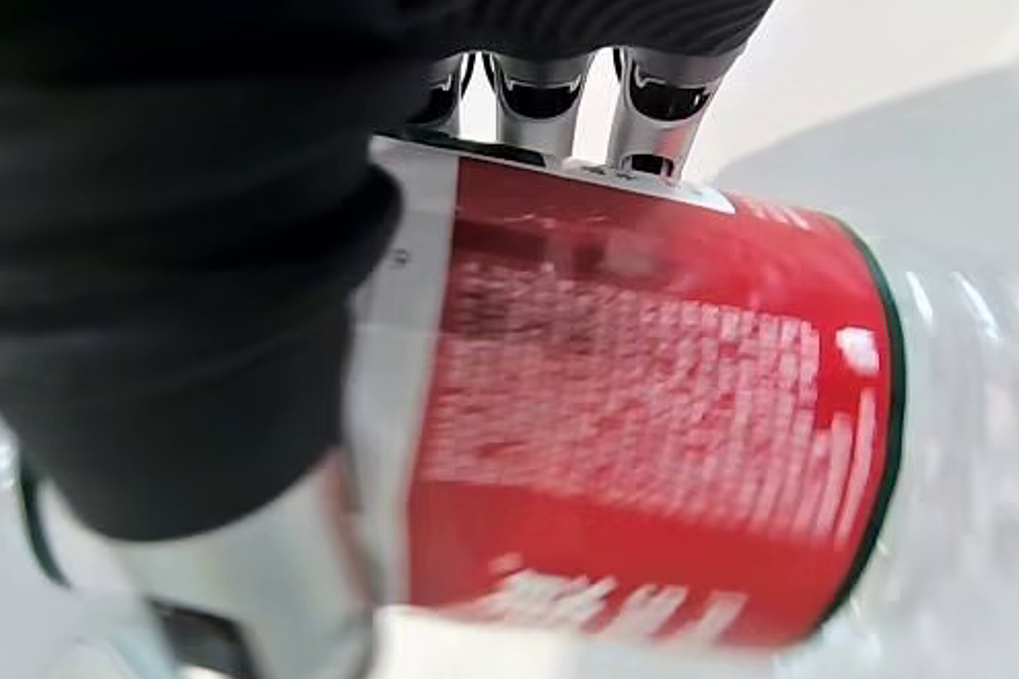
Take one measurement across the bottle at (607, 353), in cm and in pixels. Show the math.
True size ≈ 6.7 cm
Opposite edges: (595, 168), (627, 638)
Apparent size = √((627 - 595)² + (638 - 168)²) = 471 px
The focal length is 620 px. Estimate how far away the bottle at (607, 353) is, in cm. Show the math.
Depth = focal length × true size / apparent size = 620 × 6.7 / 471 = 8.8 cm
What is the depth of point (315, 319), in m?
0.060
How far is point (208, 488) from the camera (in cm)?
6.2
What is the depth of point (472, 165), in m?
0.092
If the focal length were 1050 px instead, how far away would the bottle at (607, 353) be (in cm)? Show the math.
Depth = focal length × true size / apparent size = 1050 × 6.7 / 471 = 14.9 cm
